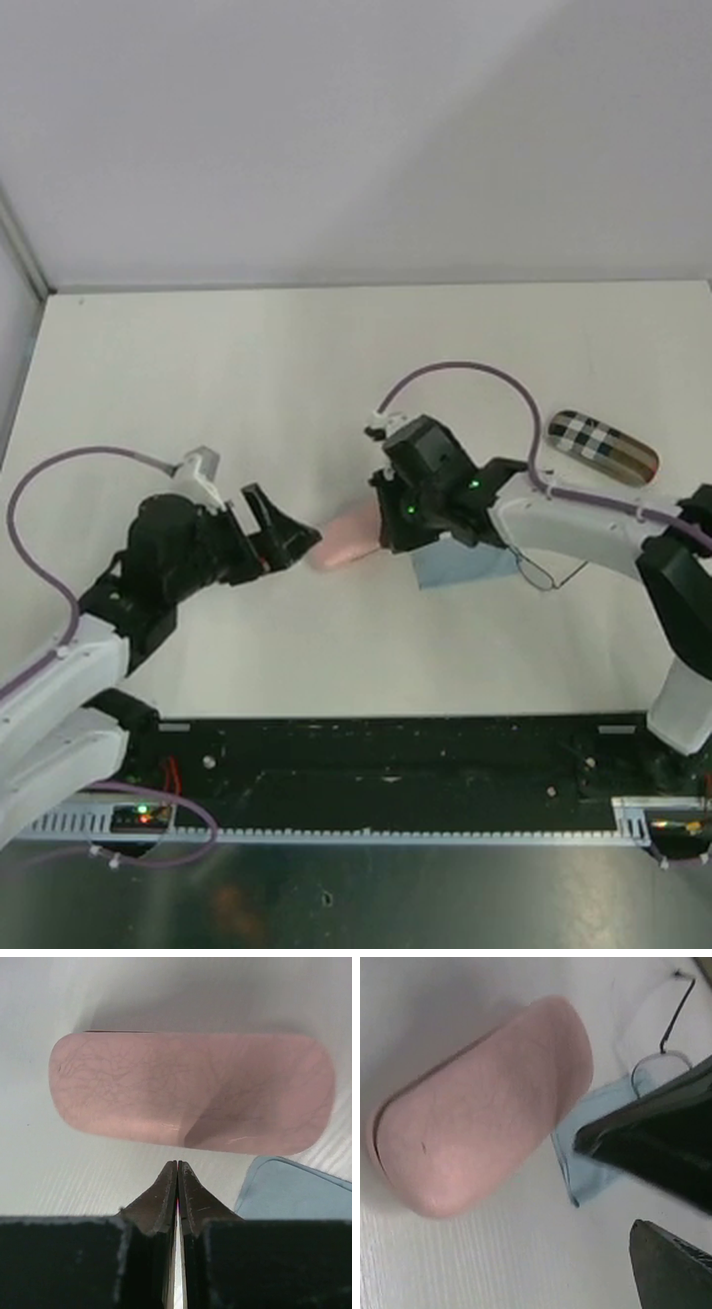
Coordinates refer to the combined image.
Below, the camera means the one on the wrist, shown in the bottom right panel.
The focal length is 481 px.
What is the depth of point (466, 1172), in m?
0.215
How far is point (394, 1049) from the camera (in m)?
0.235
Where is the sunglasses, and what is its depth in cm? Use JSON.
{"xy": [679, 1006], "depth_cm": 44.0}
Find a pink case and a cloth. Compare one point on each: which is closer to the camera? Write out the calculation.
Pink case: at (478, 1111), depth ≈ 22.4 cm
Cloth: at (584, 1174), depth ≈ 33.4 cm
Comparison: 22.4 < 33.4
Answer: pink case
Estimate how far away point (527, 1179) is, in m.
0.297
